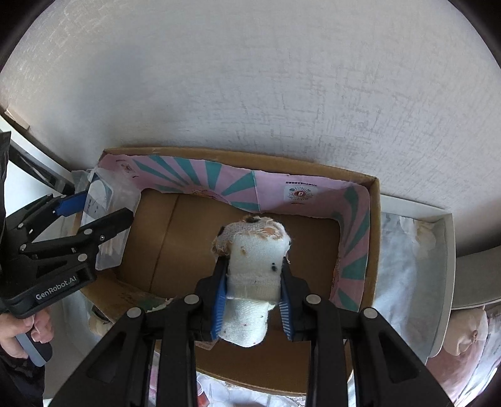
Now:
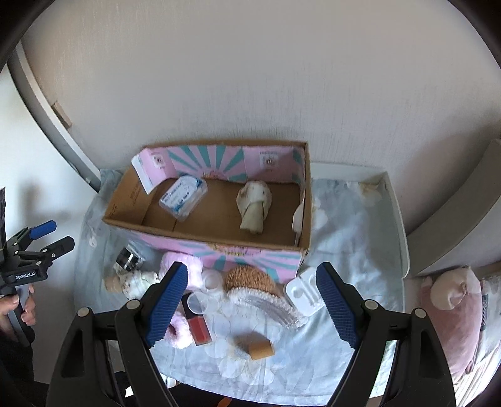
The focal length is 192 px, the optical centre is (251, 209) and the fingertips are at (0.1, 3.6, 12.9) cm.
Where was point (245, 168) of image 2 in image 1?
[258, 198]
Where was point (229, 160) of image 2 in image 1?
[231, 182]
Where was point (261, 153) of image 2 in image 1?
[289, 183]
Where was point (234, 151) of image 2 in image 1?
[237, 173]
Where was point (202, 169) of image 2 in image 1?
[189, 186]
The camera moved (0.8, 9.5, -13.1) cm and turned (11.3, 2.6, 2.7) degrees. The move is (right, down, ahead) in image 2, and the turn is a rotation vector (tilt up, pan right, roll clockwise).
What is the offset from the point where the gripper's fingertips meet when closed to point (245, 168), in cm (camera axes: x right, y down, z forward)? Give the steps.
Same point in image 1: (258, 198)
Lens distortion: small
Corrected for the turn = (258, 198) rotated by (-11.3, -2.6, -2.7) degrees = (250, 236)
Parallax in y = 236 − 168 = 68 px
Pixels from centre = 236 − 209 = 27 px
Depth = (focal length × move down − pixels from centre × move ahead) / parallax = (192 × 9.5 − 27 × (-13.1)) / 68 = (1824 − (-353.7)) / 68 = 2177.7 / 68 = 32.0 cm
Right of the camera = (x − centre x) × depth / focal length = (245 − 251) × 32.0 / 192 = -1.0 cm
Down from the camera = (y − centre y) × depth / focal length = (168 − 209) × 32.0 / 192 = -6.8 cm
Offset = (right, down, depth) − fingertips = (-1.0, -6.8, 32.0) − (0.1, 3.6, 12.9) = (-1.1, -10.4, 19.1) cm
Between the fingers? no
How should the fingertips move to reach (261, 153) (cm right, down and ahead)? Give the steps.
Same point in image 1: (289, 183)
Lens distortion: small
Corrected for the turn = (289, 183) rotated by (-11.3, -2.6, -2.7) degrees = (279, 220)
Parallax in y = 220 − 153 = 67 px
Pixels from centre = 220 − 209 = 11 px
Depth = (focal length × move down − pixels from centre × move ahead) / parallax = (192 × 9.5 − 11 × (-13.1)) / 67 = (1824 − (-144.1)) / 67 = 1968.1 / 67 = 29.4 cm
Right of the camera ≈ 1.7 cm
Down from the camera ≈ -8.8 cm
Offset = (right, down, depth) − fingertips = (1.7, -8.8, 29.4) − (0.1, 3.6, 12.9) = (1.6, -12.4, 16.5) cm
Between the fingers? no
